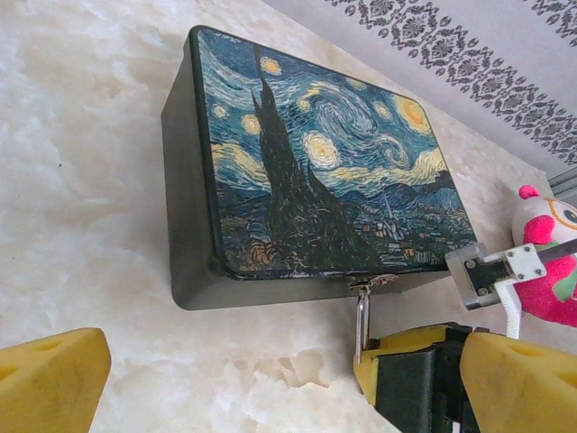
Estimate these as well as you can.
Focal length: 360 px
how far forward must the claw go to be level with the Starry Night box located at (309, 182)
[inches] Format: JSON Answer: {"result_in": 5.8}
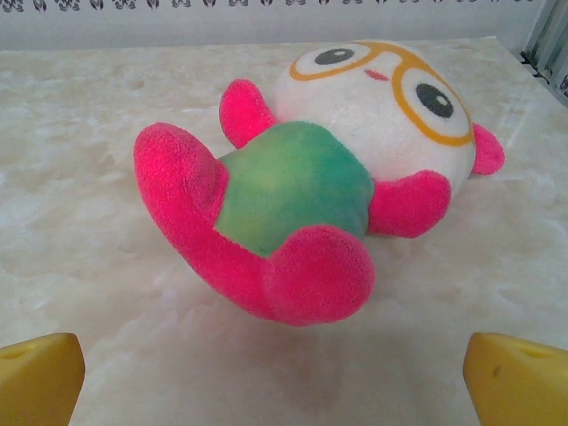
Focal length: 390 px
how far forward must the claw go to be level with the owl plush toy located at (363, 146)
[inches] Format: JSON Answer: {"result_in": 4.3}
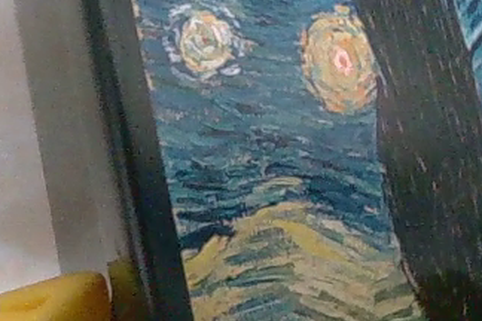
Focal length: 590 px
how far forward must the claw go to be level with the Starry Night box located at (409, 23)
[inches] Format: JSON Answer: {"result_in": 0.8}
